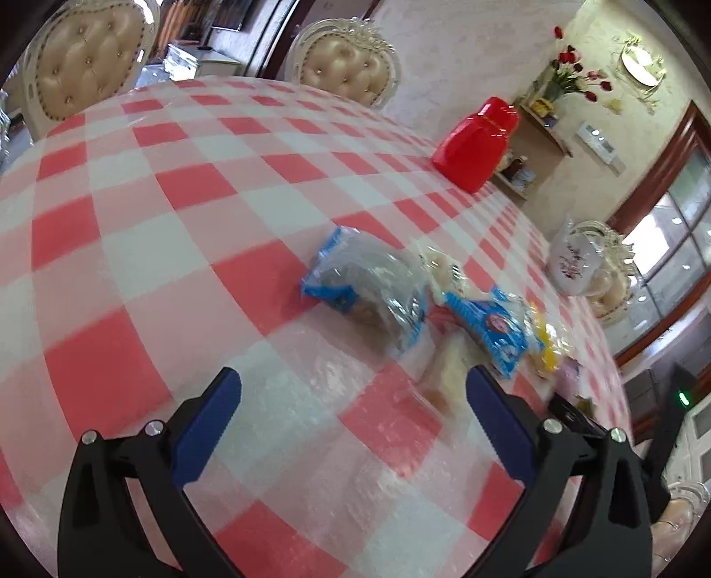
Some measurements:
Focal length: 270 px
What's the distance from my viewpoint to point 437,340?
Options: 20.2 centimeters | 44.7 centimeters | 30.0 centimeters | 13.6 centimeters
20.2 centimeters
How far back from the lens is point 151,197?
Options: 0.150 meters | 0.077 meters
0.150 meters
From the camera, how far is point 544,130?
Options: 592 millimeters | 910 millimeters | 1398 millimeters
910 millimeters
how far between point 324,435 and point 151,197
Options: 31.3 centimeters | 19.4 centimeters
19.4 centimeters
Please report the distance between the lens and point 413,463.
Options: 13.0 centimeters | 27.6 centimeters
13.0 centimeters
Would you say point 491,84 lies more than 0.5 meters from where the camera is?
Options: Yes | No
Yes
